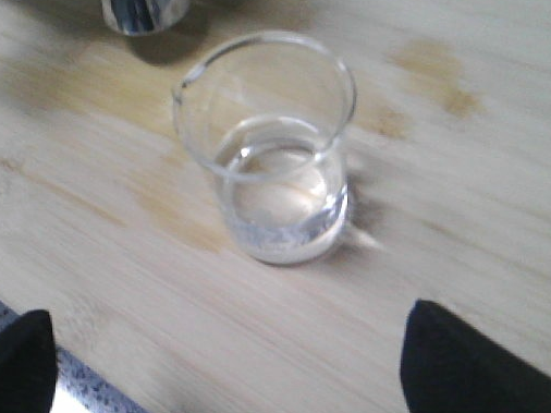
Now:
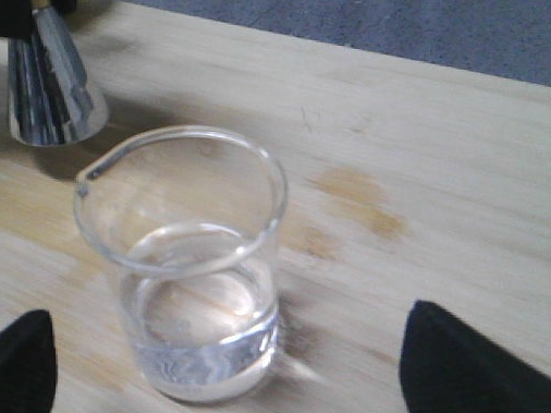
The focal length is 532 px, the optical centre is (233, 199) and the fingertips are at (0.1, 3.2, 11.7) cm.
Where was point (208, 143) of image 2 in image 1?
[285, 47]
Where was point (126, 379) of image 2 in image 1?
[223, 245]
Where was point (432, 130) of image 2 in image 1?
out of view
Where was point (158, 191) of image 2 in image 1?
[242, 88]
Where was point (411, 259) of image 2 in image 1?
[479, 138]
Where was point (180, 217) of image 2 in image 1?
[261, 110]
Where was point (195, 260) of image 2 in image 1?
[276, 148]
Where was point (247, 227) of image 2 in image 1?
[322, 123]
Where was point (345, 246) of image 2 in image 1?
[416, 126]
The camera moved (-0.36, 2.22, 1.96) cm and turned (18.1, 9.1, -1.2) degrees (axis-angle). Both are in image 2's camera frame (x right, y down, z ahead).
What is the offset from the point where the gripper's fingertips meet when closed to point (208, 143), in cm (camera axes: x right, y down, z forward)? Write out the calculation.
Match in image 1: (285, 47)
Lens distortion: small
Without the rotation = (285, 47) rotated by (-18.1, -9.1, 1.2) degrees = (201, 220)
Disparity in y = 220 - 143 = 77 px
Pixels from centre = 220 - 199 = 21 px
Depth = (focal length * move down - pixels from centre * move ahead) / disparity = (532 * 2.22 - 21 * 1.96) / 77 = (1181.04 - 41.16) / 77 = 1139.88 / 77 = 14.8 cm
Right of the camera = (x - centre x) * depth / focal length = (208 - 233) * 14.8 / 532 = -0.7 cm
Down from the camera = (y - centre y) * depth / focal length = (143 - 199) * 14.8 / 532 = -1.6 cm
From the fingertips = (right, down, depth) - fingertips = (-0.7, -1.6, 14.8) - (0.1, 3.2, 11.7) = (-0.8, -4.8, 3.1) cm
If I closed now, would that point be between the fingertips? no
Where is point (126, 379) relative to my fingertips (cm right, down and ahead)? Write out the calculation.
Match in image 1: (223, 245)
Lens distortion: small
Without the rotation = (223, 245) rotated by (-18.1, -9.1, 1.2) degrees = (129, 427)
Disparity in y = 427 - 379 = 48 px
Pixels from centre = 427 - 199 = 228 px
Depth = (focal length * move down - pixels from centre * move ahead) / disparity = (532 * 2.22 - 228 * 1.96) / 48 = (1181.04 - 446.88) / 48 = 734.16 / 48 = 15.3 cm
Right of the camera = (x - centre x) * depth / focal length = (126 - 233) * 15.3 / 532 = -3.1 cm
Down from the camera = (y - centre y) * depth / focal length = (379 - 199) * 15.3 / 532 = 5.2 cm
From the fingertips = (right, down, depth) - fingertips = (-3.1, 5.2, 15.3) - (0.1, 3.2, 11.7) = (-3.2, 2.0, 3.6) cm
If I closed now, would that point be between the fingertips? no
